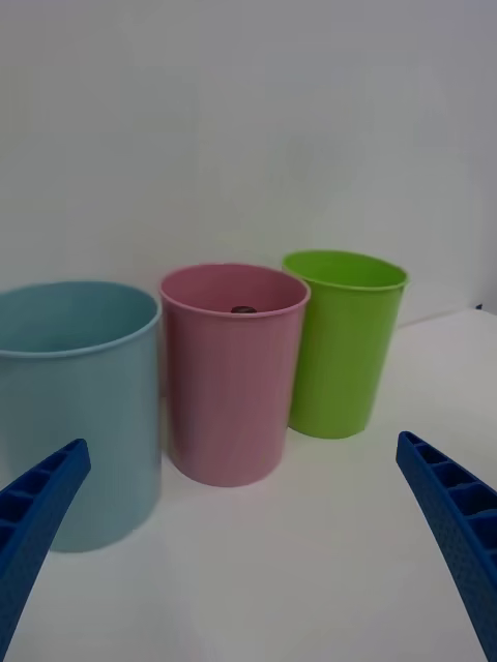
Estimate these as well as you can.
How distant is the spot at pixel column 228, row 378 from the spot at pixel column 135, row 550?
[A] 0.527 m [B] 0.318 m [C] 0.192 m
[C]
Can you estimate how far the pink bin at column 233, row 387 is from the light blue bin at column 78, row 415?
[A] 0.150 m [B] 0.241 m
[A]
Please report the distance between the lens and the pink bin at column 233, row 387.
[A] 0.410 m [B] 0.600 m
[A]
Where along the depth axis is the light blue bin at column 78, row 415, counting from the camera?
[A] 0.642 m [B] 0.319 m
[B]
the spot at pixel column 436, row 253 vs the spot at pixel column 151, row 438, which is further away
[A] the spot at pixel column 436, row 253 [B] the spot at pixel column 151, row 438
[A]
